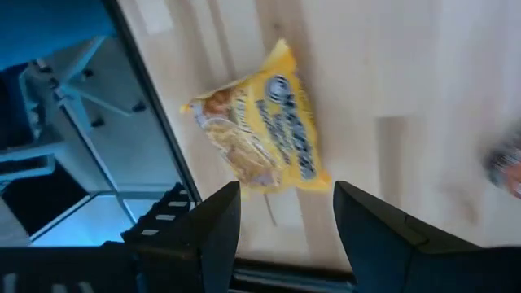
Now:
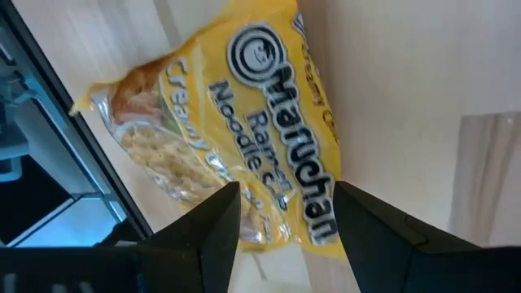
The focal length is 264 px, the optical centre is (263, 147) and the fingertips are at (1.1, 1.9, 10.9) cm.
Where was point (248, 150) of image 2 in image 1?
[272, 131]
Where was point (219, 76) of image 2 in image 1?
[260, 97]
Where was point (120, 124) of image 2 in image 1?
[207, 119]
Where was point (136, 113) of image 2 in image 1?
[216, 113]
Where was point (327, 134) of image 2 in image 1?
[309, 124]
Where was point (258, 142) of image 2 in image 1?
[277, 127]
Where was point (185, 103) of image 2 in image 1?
[242, 109]
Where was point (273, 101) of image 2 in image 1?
[285, 109]
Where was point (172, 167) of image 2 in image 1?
[230, 142]
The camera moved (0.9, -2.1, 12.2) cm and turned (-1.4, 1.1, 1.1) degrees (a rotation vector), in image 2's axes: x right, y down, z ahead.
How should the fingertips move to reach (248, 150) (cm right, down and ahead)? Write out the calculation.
In image 1: (272, 131)
Lens distortion: small
Corrected for the turn = (272, 131) rotated by (1.4, -1.1, -1.1) degrees = (267, 124)
Parallax in y = 124 − 150 = -26 px
Pixels from centre = 124 − 147 = -23 px
Depth = (focal length × move down − pixels from centre × move ahead) ÷ parallax = (264 × (-2.1) − (-23) × 12.2) ÷ (-26) = (-554.4 − (-280.6)) ÷ (-26) = -273.8 ÷ (-26) = 10.5 cm
Right of the camera = (x − centre x) × depth ÷ focal length = (248 − 263) × 10.5 ÷ 264 = -0.6 cm
Down from the camera = (y − centre y) × depth ÷ focal length = (150 − 147) × 10.5 ÷ 264 = 0.1 cm
Offset = (right, down, depth) − fingertips = (-0.6, 0.1, 10.5) − (1.1, 1.9, 10.9) = (-1.7, -1.8, -0.4) cm
Is that point where the fingertips would close? maybe
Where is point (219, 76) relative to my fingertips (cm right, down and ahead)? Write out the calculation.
In image 1: (260, 97)
Lens distortion: small
Corrected for the turn = (260, 97) rotated by (1.4, -1.1, -1.1) degrees = (254, 90)
Parallax in x = 254 − 219 = 35 px
Pixels from centre = 254 − 263 = -9 px
Depth = (focal length × move right − pixels from centre × move ahead) ÷ parallax = (264 × 0.9 − (-9) × 12.2) ÷ 35 = (237.6 − (-109.8)) ÷ 35 = 347.4 ÷ 35 = 9.9 cm
Right of the camera = (x − centre x) × depth ÷ focal length = (219 − 263) × 9.9 ÷ 264 = -1.7 cm
Down from the camera = (y − centre y) × depth ÷ focal length = (76 − 147) × 9.9 ÷ 264 = -2.7 cm
Offset = (right, down, depth) − fingertips = (-1.7, -2.7, 9.9) − (1.1, 1.9, 10.9) = (-2.8, -4.6, -1.0) cm
Is that point where the fingertips would close? no
